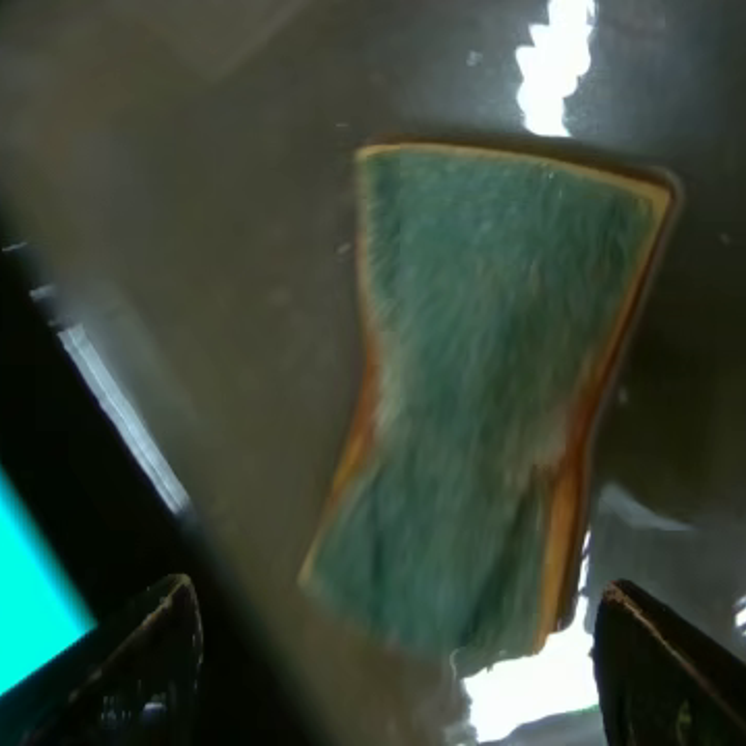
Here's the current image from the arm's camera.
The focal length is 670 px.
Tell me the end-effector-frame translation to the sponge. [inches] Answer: 0.7 inches right; 0.2 inches up; 1.4 inches forward
